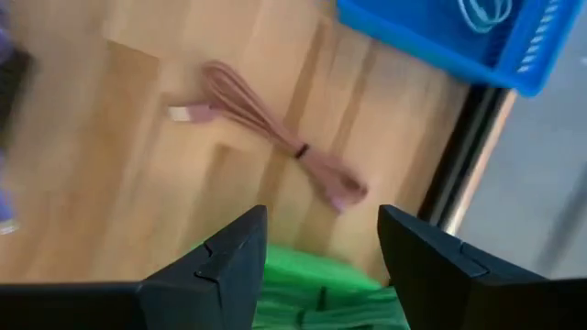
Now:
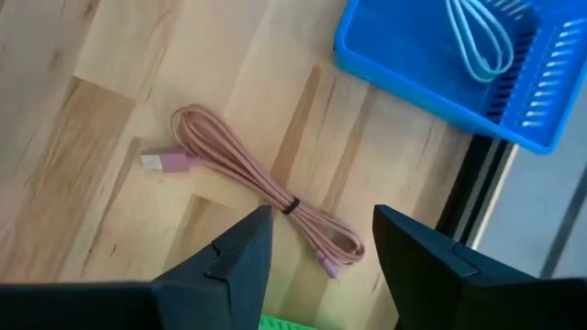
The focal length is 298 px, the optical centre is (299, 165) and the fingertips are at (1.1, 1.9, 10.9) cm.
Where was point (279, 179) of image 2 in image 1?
[290, 127]
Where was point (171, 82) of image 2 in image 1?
[193, 42]
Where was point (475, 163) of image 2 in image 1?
[472, 111]
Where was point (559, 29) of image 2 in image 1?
out of view
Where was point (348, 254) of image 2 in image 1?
[354, 193]
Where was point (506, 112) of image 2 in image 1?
[502, 59]
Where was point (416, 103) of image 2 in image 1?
[416, 54]
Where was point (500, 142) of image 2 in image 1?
[495, 90]
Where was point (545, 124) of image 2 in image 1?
[535, 68]
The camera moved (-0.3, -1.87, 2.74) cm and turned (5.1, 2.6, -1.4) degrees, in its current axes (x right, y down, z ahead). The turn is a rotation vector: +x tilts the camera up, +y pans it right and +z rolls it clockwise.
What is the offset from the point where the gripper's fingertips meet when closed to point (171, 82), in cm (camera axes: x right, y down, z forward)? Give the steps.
In image 1: (193, 42)
Lens distortion: small, but there's too little parallax to triangulate reliably
Depth ≈ 19.1 cm
Right of the camera = (x − centre x) × depth ÷ focal length = (171 − 299) × 19.1 ÷ 298 = -8.2 cm
Down from the camera = (y − centre y) × depth ÷ focal length = (82 − 165) × 19.1 ÷ 298 = -5.3 cm
Offset = (right, down, depth) − fingertips = (-8.2, -5.3, 19.1) − (1.1, 1.9, 10.9) = (-9.3, -7.2, 8.2) cm
Between the fingers? no
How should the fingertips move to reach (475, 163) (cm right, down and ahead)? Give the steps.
In image 1: (472, 111)
Lens distortion: small
With the camera's turn undone = (472, 111) rotated by (-5.1, -2.6, 1.4) degrees = (453, 143)
Disparity in x = 453 − 475 = -22 px
Pixels from centre = 453 − 299 = 154 px
Depth = (focal length × move right − pixels from centre × move ahead) ÷ disparity = (298 × (-0.3) − 154 × 2.74) ÷ (-22) = (-89.4 − 421.96) ÷ (-22) = -511.36 ÷ (-22) = 23.2 cm
Right of the camera ≈ 13.9 cm
Down from the camera ≈ -0.1 cm
Offset = (right, down, depth) − fingertips = (13.9, -0.1, 23.2) − (1.1, 1.9, 10.9) = (12.8, -2.0, 12.3) cm
Between the fingers? no
